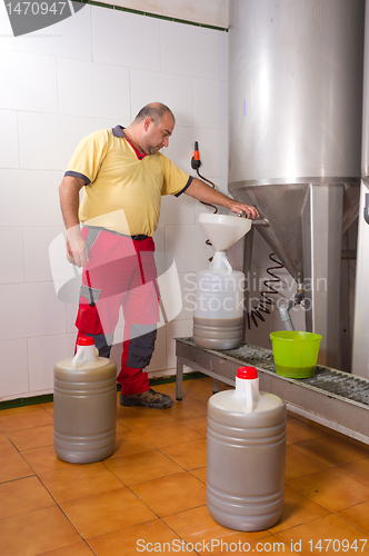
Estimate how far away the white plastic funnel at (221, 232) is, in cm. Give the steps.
Endpoints: (198, 222), (251, 222)
Physical span: about 25.4 cm
Apparent span = 251 - 198 = 53 px
Focal length: about 490 px
Distance = focal length * physical span / apparent span = 490 * 25.4 / 53 = 234.8 cm
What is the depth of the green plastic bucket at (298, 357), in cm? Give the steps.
Endpoints: (269, 337), (322, 337)
Physical span: about 20.1 cm
Apparent span = 322 - 269 = 53 px
Distance = focal length * physical span / apparent span = 490 * 20.1 / 53 = 185.8 cm
